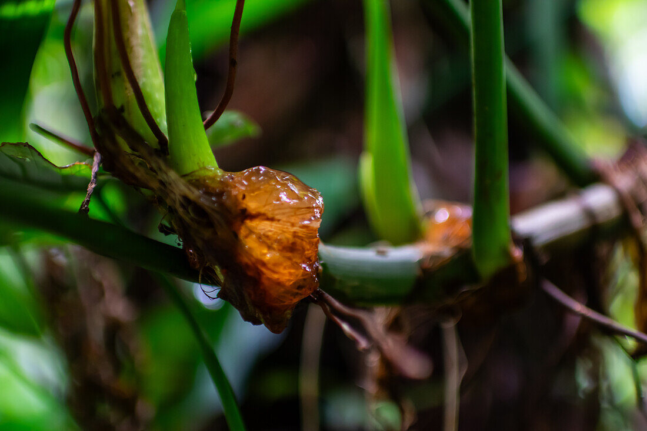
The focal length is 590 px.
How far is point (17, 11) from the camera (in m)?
0.141
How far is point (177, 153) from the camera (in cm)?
12.0
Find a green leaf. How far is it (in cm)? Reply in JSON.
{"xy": [232, 129], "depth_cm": 17.2}
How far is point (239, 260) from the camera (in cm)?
11.5
